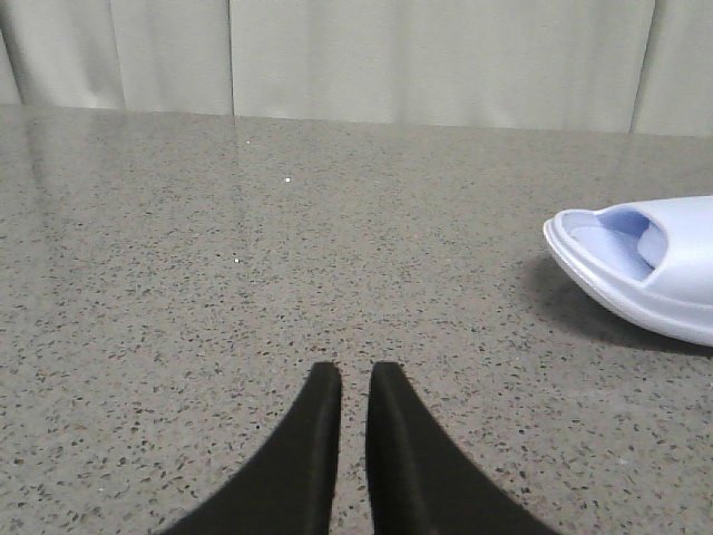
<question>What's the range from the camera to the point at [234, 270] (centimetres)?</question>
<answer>31.0 cm</answer>
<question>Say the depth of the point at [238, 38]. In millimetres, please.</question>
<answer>561 mm</answer>
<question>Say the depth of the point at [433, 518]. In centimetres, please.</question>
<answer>6.4 cm</answer>
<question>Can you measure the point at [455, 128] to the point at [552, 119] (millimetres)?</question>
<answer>107 mm</answer>
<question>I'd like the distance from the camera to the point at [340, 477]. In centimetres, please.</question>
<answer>19.0 cm</answer>
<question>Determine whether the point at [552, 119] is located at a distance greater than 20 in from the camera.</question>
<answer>Yes</answer>
